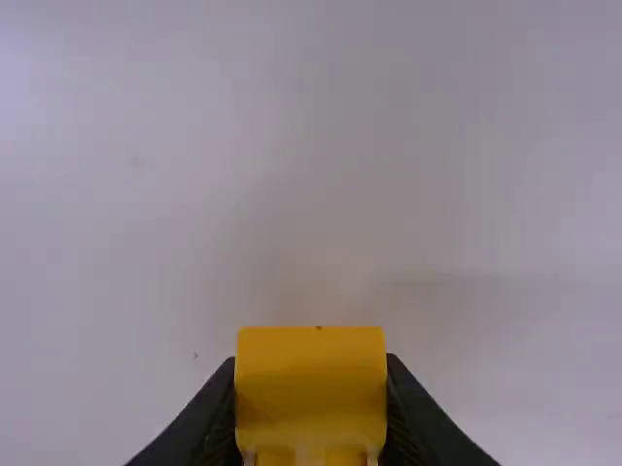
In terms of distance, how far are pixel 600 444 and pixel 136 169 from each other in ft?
0.59

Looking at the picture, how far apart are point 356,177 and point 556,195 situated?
0.184ft

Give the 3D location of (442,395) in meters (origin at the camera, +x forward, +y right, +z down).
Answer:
(0.130, 0.045, 0.054)

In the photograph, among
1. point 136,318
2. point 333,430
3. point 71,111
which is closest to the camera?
point 333,430

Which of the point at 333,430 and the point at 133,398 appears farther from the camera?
the point at 133,398

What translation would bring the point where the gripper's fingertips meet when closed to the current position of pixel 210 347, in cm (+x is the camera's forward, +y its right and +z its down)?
(3.1, -3.4, 0.2)

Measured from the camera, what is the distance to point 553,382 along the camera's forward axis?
0.417 ft

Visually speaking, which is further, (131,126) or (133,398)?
(133,398)

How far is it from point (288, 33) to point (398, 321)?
0.290 ft

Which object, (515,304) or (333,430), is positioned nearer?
(333,430)

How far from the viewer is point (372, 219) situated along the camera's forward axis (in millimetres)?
109

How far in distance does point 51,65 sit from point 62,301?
0.07 metres

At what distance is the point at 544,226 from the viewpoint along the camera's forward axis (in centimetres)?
10.8

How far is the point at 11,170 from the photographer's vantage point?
107 millimetres

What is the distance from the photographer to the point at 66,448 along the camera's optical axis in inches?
5.68

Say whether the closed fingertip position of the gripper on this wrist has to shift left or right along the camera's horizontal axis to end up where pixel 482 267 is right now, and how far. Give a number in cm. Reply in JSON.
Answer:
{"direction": "right", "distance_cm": 5.0}

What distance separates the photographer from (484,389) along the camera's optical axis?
0.13 meters

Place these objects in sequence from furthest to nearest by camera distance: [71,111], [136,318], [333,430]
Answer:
[136,318] → [71,111] → [333,430]

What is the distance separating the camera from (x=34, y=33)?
3.74 inches

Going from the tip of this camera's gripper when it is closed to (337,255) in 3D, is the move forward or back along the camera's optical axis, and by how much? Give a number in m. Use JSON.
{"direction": "forward", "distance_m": 0.019}

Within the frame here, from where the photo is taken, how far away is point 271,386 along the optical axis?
0.259 ft

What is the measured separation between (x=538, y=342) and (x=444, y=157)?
0.07 meters

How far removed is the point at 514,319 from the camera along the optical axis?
0.12 m

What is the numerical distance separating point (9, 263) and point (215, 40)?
94 millimetres

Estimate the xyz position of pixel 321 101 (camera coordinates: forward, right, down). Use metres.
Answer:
(0.099, 0.002, -0.035)

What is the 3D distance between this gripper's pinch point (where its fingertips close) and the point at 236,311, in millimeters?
38

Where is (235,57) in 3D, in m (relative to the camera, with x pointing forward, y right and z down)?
(0.096, -0.019, -0.045)
